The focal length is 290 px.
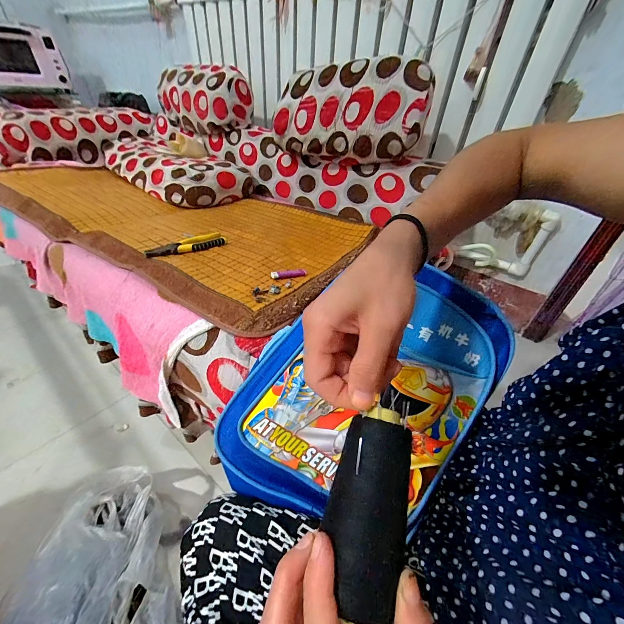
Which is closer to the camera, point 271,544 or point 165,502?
point 271,544

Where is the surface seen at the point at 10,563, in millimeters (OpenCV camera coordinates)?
(-568, 474, 535)

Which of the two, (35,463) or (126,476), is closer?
(126,476)

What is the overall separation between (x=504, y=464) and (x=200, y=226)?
871 millimetres

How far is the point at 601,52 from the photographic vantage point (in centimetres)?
79.9

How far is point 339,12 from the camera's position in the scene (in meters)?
1.233

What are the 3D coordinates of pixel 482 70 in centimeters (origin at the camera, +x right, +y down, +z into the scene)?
(57.2, -80.8, 96.8)

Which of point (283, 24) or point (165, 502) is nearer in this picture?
point (165, 502)

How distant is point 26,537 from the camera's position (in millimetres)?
569

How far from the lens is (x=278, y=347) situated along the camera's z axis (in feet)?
1.220

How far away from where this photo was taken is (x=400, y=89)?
0.789 m

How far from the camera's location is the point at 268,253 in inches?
28.69

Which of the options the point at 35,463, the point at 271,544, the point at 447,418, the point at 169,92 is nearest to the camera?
the point at 271,544

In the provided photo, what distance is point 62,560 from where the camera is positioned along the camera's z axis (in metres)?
0.443

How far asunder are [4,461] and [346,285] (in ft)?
3.224

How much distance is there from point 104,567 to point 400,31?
1809mm

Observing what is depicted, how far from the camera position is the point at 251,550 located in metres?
0.292

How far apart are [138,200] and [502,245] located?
4.558 feet

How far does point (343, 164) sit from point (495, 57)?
61.8 cm

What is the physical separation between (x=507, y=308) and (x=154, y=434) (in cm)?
141.2

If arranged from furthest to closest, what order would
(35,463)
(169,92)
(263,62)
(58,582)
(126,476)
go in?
(263,62) > (169,92) > (35,463) > (126,476) > (58,582)

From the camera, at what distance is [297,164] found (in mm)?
1120

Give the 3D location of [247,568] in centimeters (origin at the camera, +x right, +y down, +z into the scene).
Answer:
(-6.5, 26.2, 28.6)
